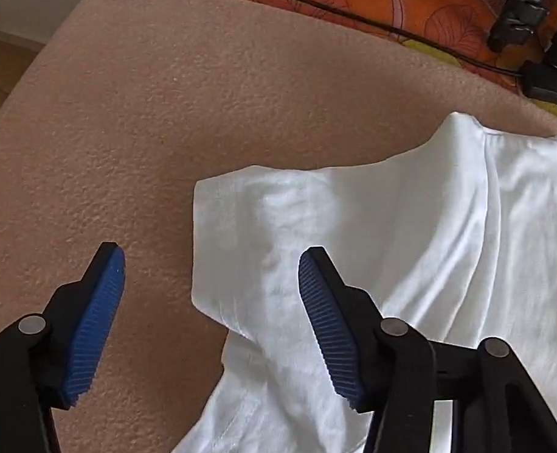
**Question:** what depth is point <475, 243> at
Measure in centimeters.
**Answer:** 13.8 cm

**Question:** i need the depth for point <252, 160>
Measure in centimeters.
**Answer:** 14.9 cm

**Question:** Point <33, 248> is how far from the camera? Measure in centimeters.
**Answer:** 13.0 cm

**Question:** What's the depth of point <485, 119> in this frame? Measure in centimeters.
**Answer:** 16.5 cm

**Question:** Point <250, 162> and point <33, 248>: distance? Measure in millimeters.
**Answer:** 97 mm

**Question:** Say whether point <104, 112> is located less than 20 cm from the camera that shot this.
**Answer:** Yes

